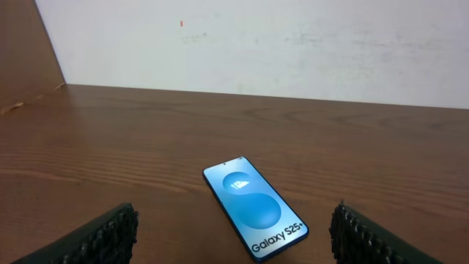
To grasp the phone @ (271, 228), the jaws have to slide right.
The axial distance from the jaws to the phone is twelve centimetres.
